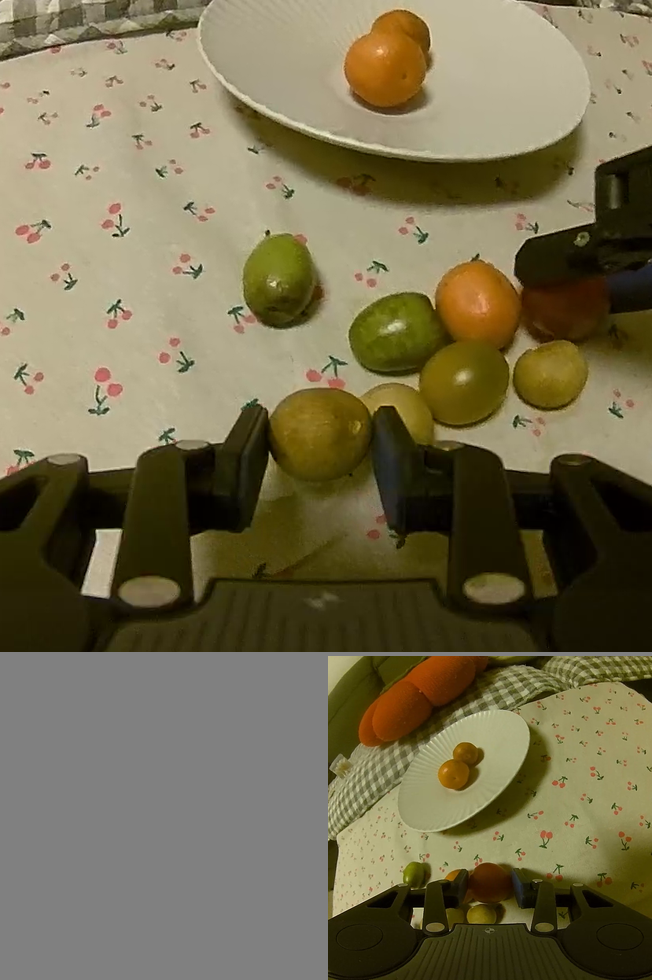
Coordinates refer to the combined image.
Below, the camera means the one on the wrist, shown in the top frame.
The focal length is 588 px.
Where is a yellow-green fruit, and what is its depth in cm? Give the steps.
Pixel: (319, 444)
Endpoints: (320, 387), (320, 483)
Span in pixels = 483 − 387 = 96 px
Actual span ≈ 2.4 cm
Depth = focal length × actual span / span in pixels = 588 × 2.4 / 96 = 14.7 cm
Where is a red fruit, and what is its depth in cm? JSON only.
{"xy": [566, 308], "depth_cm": 20.4}
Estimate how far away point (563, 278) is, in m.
0.18
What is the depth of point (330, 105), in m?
0.29
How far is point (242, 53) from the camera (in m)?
0.29
